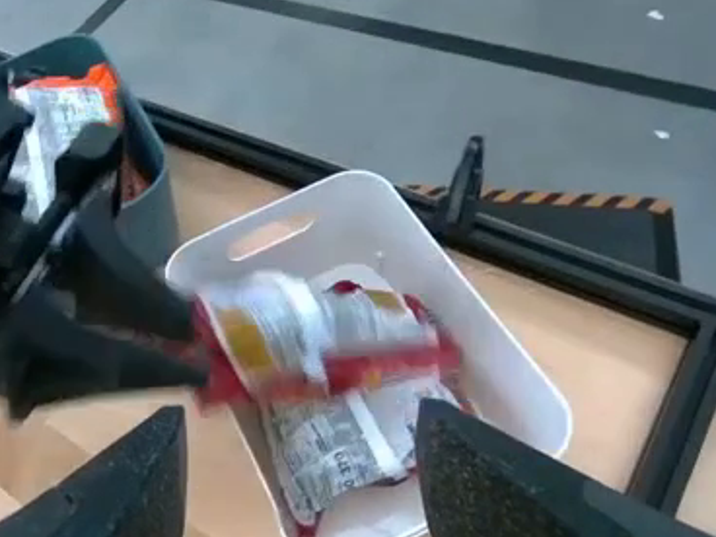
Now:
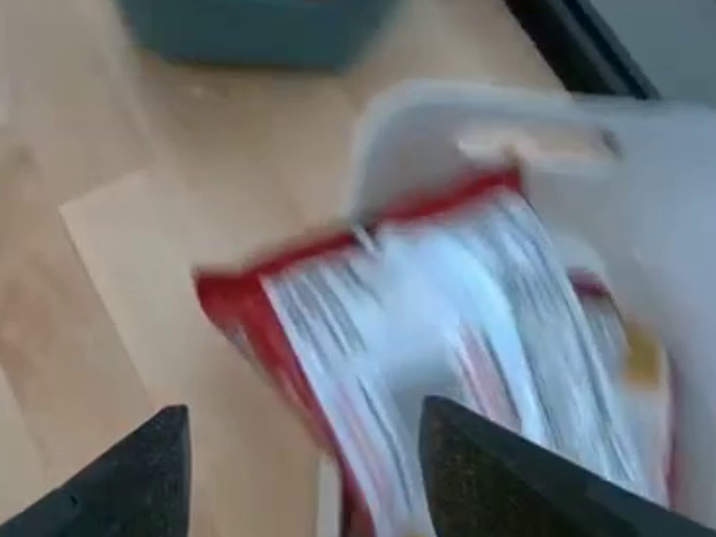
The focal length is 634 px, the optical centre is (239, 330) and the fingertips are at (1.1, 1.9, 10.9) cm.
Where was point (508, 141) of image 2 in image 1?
[251, 240]
